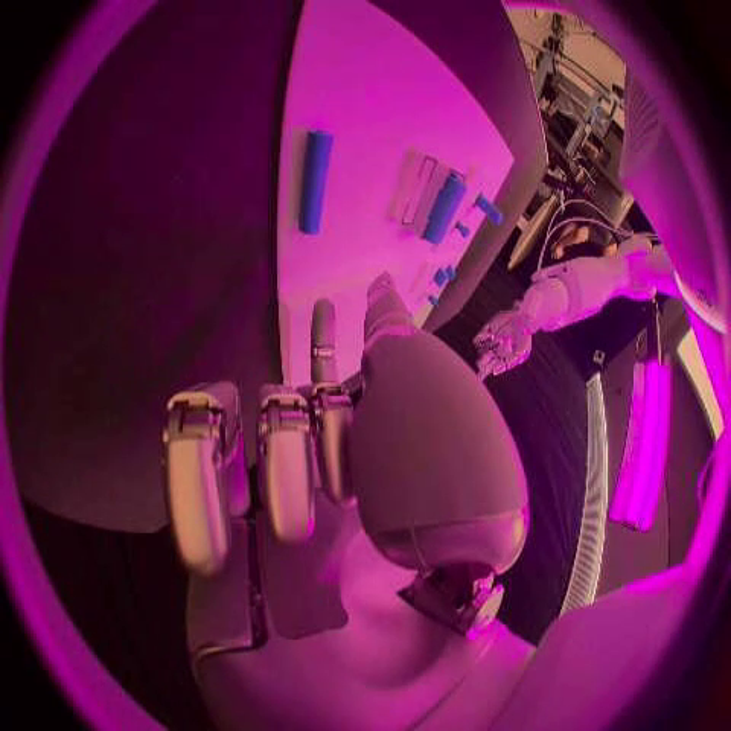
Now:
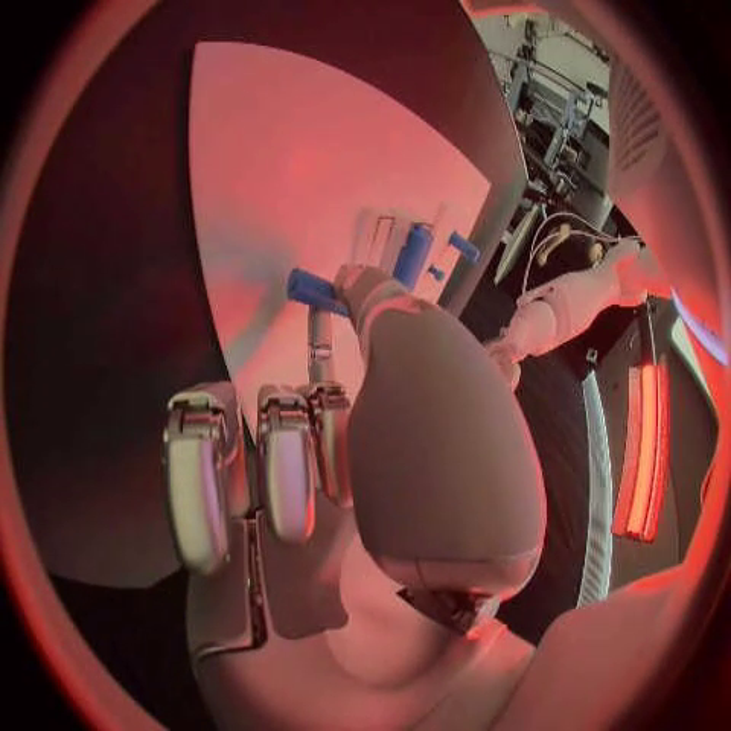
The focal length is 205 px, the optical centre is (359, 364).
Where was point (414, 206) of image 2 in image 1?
[450, 160]
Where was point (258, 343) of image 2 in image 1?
[310, 249]
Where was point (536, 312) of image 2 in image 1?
[550, 288]
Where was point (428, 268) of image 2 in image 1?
[455, 224]
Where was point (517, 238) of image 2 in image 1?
[533, 226]
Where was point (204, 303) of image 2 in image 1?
[273, 193]
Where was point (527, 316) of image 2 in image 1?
[541, 290]
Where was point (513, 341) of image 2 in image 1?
[527, 313]
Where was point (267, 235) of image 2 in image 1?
[338, 145]
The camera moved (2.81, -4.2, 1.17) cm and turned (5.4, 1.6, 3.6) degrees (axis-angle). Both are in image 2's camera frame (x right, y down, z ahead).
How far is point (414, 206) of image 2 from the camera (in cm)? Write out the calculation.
In image 1: (450, 160)
Lens distortion: too large to triangulate
Estimated depth ≈ 16.8 cm
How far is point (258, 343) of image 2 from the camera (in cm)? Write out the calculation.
In image 1: (310, 249)
Lens distortion: too large to triangulate
Estimated depth ≈ 13.8 cm
